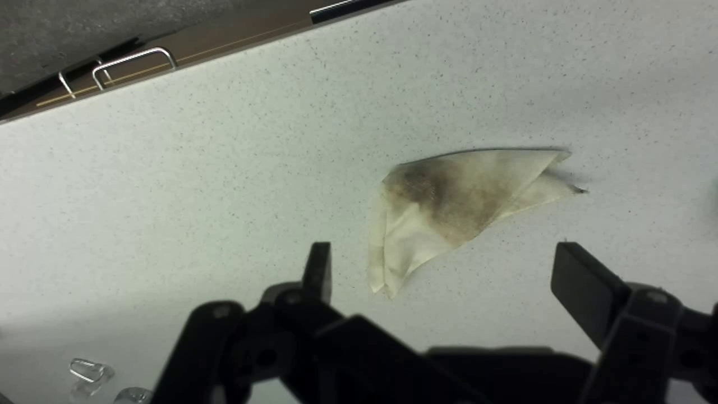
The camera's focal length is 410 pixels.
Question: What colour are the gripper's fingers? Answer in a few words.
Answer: They are black.

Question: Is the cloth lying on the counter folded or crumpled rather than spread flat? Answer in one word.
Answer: Yes

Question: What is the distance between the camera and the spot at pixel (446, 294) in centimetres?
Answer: The z-distance from the camera to the spot at pixel (446, 294) is 53.7 cm.

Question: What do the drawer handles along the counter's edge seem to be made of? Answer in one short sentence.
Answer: They seem to be made of shiny metal.

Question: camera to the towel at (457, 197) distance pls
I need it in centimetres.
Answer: Seen from the camera, the towel at (457, 197) lies at a depth of 40.6 cm.

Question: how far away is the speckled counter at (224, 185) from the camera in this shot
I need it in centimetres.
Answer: Relative to the camera, the speckled counter at (224, 185) sits at a depth of 45.2 cm.

